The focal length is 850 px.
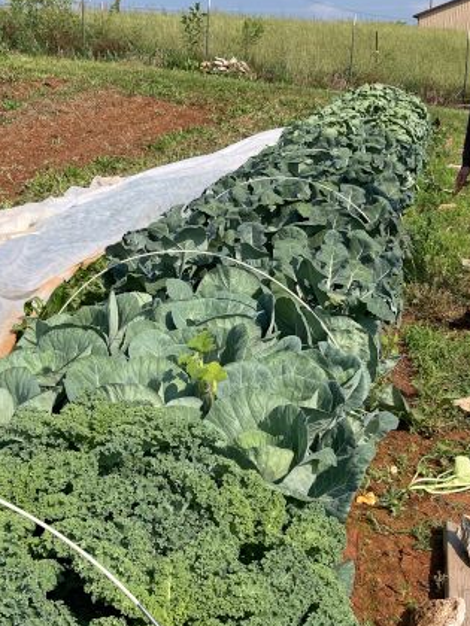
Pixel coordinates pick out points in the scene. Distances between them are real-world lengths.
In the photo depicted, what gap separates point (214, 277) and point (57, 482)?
1.80m

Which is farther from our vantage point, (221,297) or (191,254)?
(191,254)

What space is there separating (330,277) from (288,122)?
10.2m

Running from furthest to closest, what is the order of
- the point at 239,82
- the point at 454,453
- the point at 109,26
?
the point at 109,26 > the point at 239,82 > the point at 454,453

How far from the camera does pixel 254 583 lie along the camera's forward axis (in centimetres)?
219

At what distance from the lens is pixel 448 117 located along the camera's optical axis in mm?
17112

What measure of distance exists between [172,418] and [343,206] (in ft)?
11.7

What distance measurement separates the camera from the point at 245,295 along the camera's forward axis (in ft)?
12.6

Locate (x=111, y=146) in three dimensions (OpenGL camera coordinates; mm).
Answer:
(-1731, 2318, -11851)

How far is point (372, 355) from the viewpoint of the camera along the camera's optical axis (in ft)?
13.1

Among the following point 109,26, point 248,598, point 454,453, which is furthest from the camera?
point 109,26

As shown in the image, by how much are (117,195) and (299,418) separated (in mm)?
4707

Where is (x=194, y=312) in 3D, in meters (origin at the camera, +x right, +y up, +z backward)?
(-0.17, 0.00, -3.60)

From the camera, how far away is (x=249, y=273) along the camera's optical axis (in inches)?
163

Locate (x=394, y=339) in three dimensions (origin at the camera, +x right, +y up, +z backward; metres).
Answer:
(1.06, -0.17, -5.69)

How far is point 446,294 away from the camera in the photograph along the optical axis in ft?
21.8

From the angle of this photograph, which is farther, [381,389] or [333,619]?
[381,389]

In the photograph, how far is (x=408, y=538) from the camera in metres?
3.70

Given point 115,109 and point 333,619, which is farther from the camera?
point 115,109

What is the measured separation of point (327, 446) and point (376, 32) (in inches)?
903

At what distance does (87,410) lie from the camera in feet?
8.58

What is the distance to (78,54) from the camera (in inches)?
871

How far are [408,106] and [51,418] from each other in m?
10.8
